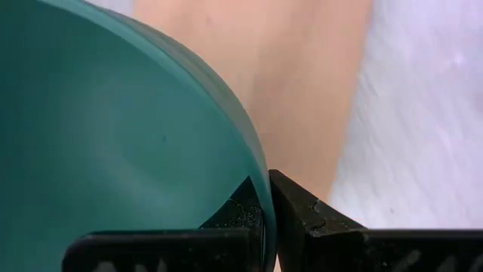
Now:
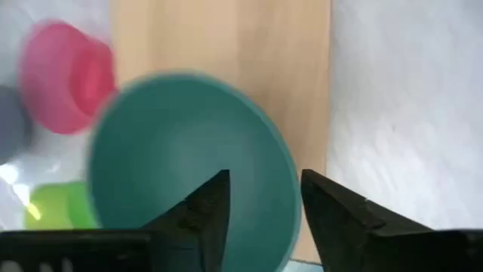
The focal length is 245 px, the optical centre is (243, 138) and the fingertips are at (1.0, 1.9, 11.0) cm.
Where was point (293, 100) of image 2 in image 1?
[297, 149]
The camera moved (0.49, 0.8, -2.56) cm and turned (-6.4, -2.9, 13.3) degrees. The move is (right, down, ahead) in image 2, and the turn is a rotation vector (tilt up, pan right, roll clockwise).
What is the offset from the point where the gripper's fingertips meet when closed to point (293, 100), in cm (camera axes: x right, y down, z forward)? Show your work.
Match in image 1: (297, 149)
Lens distortion: small
Without the rotation = (297, 149) rotated by (6.4, 2.9, -13.3) degrees = (308, 107)
Shift in x = 308 - 293 = 15 px
Pixels from centre = 308 - 243 = 65 px
Depth = (focal length × move right - pixels from centre × move ahead) / shift = (245 × 0.49 - 65 × (-2.56)) / 15 = (120.05 - (-166.4)) / 15 = 286.45 / 15 = 19.1 cm
Right of the camera = (x - centre x) × depth / focal length = (293 - 243) × 19.1 / 245 = 3.9 cm
Down from the camera = (y - centre y) × depth / focal length = (100 - 138) × 19.1 / 245 = -3.0 cm
Offset = (right, down, depth) - fingertips = (3.9, -3.0, 19.1) - (1.0, 1.9, 11.0) = (2.9, -4.9, 8.1) cm
Is that point where the fingertips would close? no
